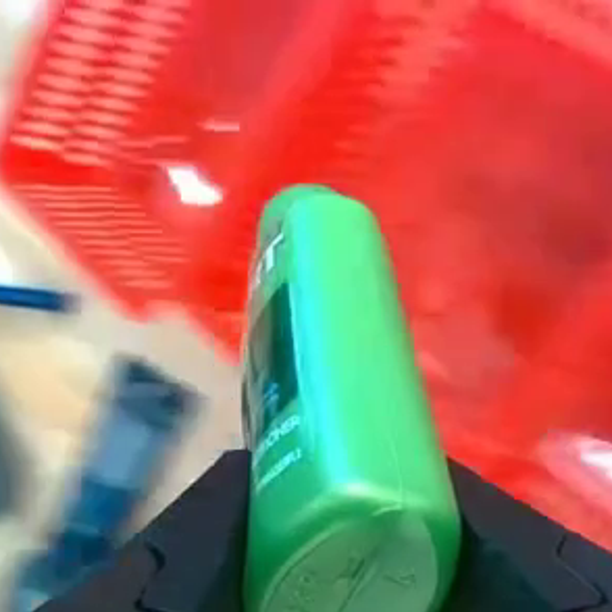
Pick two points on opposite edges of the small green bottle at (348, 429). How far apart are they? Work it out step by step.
Physical size: about 2.6 cm
Opposite edges: (246, 429), (434, 429)
Apparent size = 434 - 246 = 188 px
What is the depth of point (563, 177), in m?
0.22
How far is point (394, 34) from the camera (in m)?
0.24
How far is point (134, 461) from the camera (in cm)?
30.6
